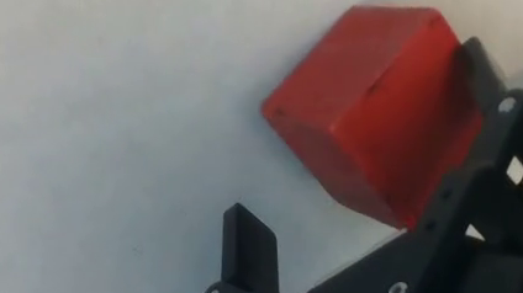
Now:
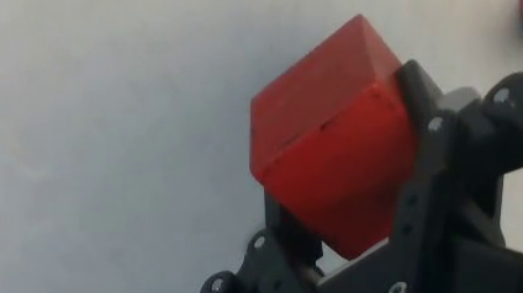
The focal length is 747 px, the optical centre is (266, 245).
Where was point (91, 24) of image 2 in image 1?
[32, 83]
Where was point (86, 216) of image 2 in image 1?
out of view
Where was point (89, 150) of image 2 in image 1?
[38, 230]
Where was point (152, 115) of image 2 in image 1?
[114, 187]
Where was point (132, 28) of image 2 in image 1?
[84, 88]
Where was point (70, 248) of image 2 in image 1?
out of view
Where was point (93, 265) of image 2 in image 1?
out of view
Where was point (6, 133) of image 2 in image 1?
out of view
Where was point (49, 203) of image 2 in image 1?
out of view
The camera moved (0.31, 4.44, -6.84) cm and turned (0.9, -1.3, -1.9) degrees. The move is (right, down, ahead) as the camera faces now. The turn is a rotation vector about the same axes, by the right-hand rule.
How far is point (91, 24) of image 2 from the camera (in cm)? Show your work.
Same point in image 1: (32, 83)
Lens distortion: small
Corrected for the turn = (32, 83) rotated by (-0.9, 1.3, 1.9) degrees = (56, 89)
Disparity in y = 89 - 24 = 65 px
Pixels from centre = 89 - 245 = -156 px
Depth = (focal length × move down - pixels from centre × move ahead) / disparity = (747 × 4.44 - (-156) × (-6.84)) / 65 = (3316.68 - 1067.04) / 65 = 2249.64 / 65 = 34.6 cm
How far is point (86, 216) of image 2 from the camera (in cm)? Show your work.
Same point in image 1: out of view, so can't triangulate
Depth by eye ≈ 40.6 cm
